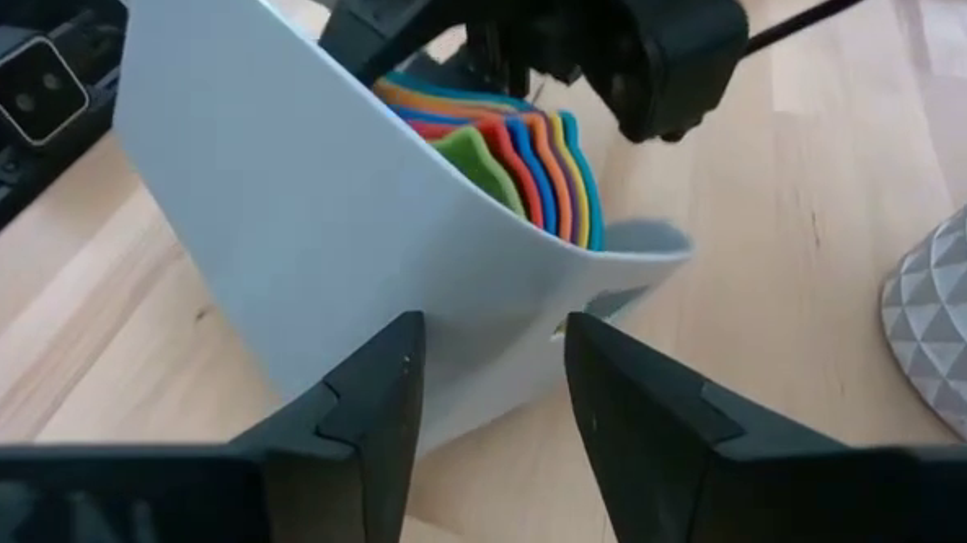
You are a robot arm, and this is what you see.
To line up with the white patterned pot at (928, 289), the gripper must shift right.
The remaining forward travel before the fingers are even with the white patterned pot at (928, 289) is 10.2 cm.
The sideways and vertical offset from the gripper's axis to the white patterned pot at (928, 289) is 18.7 cm to the right and 3.5 cm down.
